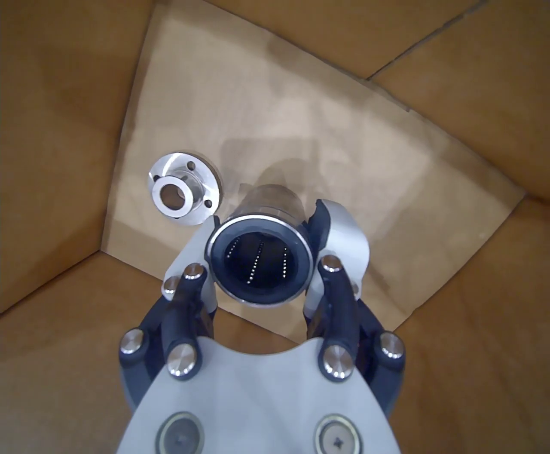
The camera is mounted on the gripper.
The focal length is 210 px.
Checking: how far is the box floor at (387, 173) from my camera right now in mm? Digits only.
139
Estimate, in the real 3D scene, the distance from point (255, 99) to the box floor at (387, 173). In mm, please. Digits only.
104
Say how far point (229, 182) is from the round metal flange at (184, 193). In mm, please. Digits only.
34
